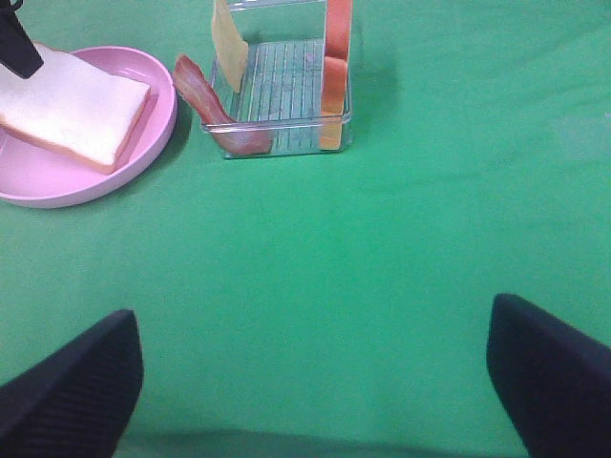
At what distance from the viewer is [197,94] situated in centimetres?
40.2

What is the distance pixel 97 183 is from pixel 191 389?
196mm

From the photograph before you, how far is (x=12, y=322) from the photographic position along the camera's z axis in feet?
1.23

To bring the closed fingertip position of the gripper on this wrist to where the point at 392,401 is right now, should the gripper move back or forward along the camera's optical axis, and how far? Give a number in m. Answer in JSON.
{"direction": "forward", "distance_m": 0.185}

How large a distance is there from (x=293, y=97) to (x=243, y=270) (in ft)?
0.64

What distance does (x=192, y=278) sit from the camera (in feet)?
1.23

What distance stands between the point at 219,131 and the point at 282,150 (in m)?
0.06

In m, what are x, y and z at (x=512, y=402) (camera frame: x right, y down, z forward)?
(0.047, 0.043, 0.109)

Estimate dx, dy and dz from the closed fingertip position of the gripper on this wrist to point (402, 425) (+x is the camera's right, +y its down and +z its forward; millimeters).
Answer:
(60, 101, 177)

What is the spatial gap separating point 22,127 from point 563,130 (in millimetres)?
485

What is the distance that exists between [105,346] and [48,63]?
1.490ft

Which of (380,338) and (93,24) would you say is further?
(93,24)

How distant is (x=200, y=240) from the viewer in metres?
0.39

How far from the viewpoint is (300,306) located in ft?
1.15

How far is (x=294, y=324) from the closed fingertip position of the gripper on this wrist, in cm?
22.8

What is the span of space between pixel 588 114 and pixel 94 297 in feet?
1.44

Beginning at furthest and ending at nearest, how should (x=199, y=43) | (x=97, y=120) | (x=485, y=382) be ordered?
(x=199, y=43) > (x=97, y=120) > (x=485, y=382)

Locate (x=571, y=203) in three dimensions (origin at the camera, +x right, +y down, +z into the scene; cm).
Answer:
(20.4, -0.6, 36.9)

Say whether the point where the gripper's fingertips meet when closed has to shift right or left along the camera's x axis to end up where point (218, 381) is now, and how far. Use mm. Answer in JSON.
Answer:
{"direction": "left", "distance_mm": 60}

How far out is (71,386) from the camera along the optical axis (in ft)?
0.29

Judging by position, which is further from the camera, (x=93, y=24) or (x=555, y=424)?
(x=93, y=24)

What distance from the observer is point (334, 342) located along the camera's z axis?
0.33 metres

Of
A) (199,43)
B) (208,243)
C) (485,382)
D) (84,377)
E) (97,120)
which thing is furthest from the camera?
(199,43)

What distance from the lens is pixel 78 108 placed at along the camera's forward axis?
0.46 metres

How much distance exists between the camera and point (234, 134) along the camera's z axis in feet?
1.35

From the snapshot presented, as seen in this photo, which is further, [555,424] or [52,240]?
[52,240]

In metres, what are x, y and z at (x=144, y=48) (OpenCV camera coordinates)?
(-0.188, -0.192, 0.564)
